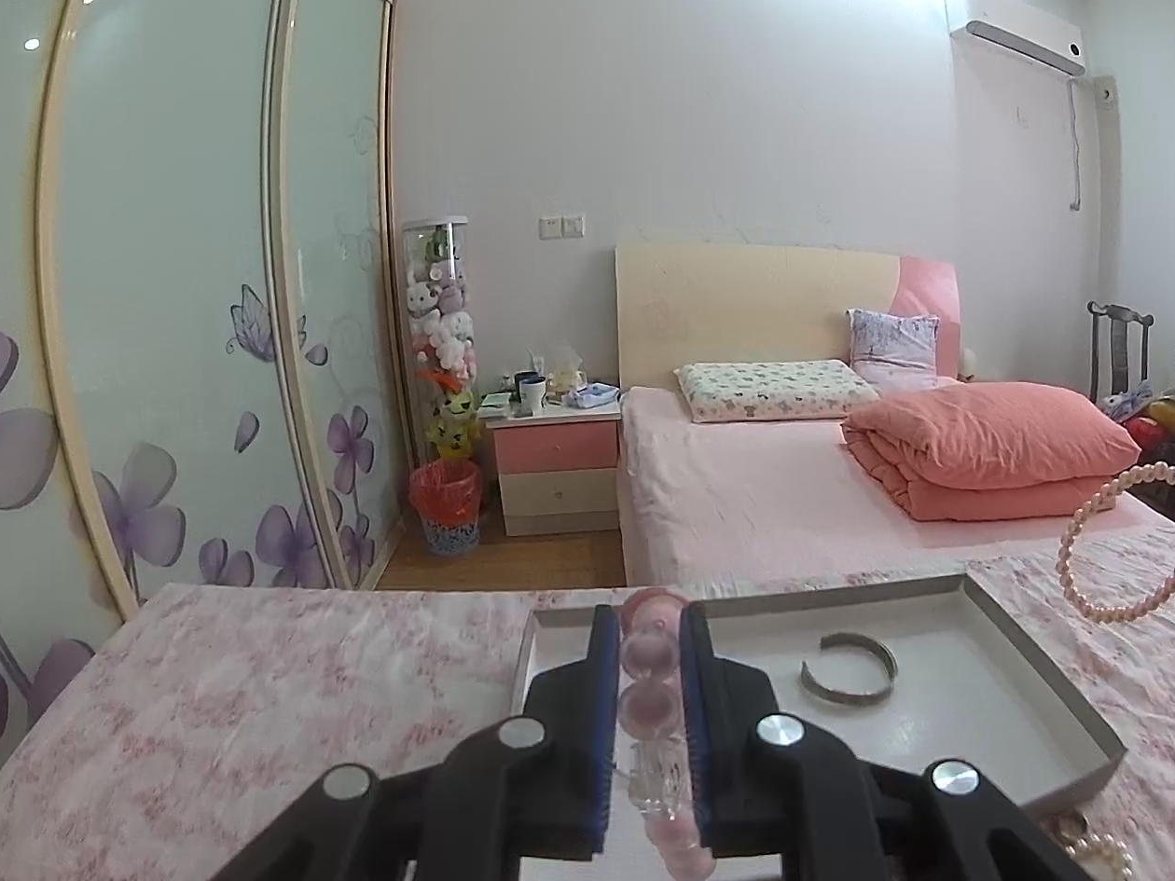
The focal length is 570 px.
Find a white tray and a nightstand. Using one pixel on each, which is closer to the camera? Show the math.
White tray: at (980, 692), depth ≈ 31.1 cm
Nightstand: at (556, 461), depth ≈ 198.5 cm
Compare the depths: 31.1 < 198.5
Closer to the camera: white tray
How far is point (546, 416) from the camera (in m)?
1.935
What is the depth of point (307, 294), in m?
1.350
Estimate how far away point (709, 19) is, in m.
1.742
